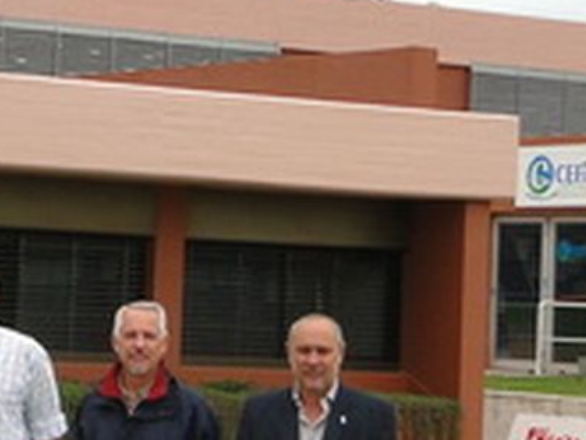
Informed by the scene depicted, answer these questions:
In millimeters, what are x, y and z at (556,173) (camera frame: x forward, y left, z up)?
(33613, -3494, 619)

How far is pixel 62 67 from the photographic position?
42.2 meters

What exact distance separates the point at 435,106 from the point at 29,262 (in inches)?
228

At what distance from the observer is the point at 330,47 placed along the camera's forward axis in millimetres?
45880

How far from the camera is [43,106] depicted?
19405mm

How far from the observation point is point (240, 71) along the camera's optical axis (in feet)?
90.0

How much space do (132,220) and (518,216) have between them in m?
14.1

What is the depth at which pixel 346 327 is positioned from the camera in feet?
73.5

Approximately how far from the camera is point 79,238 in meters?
20.7

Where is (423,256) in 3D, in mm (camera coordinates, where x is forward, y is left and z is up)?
(22480, -1166, -329)

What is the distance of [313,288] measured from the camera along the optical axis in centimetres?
2220

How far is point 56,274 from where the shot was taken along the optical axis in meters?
20.6

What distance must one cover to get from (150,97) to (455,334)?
3.89m

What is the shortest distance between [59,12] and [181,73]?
13323 millimetres

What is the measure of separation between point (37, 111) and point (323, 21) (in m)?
27.0

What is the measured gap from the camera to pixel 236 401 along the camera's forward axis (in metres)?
20.4

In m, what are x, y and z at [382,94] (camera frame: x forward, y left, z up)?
(24.33, -0.86, 1.22)
